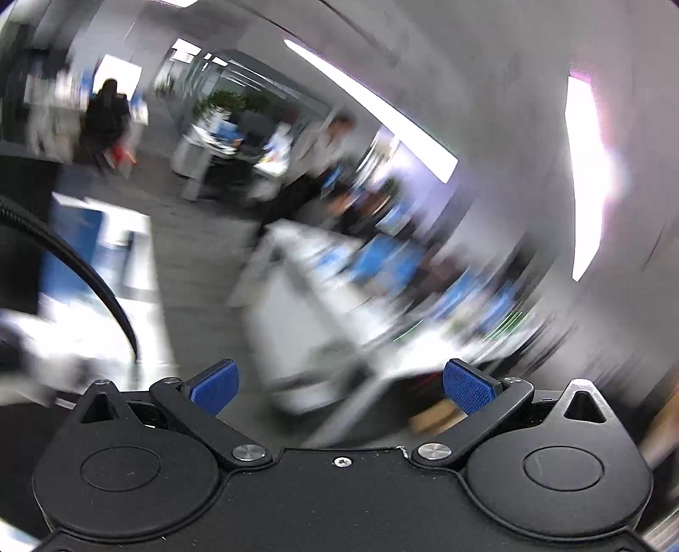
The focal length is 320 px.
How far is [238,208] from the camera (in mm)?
3997

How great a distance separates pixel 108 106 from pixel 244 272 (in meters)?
2.201

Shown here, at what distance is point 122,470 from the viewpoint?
0.043 m

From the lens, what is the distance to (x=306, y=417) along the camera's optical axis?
174.9 cm

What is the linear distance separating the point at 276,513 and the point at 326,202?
8.159ft

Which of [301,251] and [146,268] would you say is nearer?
[146,268]

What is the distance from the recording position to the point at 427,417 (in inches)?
82.33

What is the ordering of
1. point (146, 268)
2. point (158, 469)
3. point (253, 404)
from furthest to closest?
point (253, 404) > point (146, 268) > point (158, 469)

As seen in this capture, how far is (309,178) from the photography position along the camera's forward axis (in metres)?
2.429

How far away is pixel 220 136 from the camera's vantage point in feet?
11.560

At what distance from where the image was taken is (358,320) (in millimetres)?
1569

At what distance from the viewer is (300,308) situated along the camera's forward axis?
1799mm

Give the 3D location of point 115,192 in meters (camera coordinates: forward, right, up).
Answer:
(2.462, -2.299, 0.925)

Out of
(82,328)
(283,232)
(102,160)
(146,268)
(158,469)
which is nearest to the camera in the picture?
(158,469)

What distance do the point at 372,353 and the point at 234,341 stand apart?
3.322 ft

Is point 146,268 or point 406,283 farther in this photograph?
point 406,283

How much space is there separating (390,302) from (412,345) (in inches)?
11.42

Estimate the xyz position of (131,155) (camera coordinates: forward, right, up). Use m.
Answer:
(2.891, -2.524, 1.528)

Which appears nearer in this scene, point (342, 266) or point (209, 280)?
point (342, 266)

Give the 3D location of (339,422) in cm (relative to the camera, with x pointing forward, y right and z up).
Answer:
(153.9, -3.2, -71.0)

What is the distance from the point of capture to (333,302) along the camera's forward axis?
1.613 meters

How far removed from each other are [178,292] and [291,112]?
3817 millimetres

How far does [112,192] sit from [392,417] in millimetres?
3279
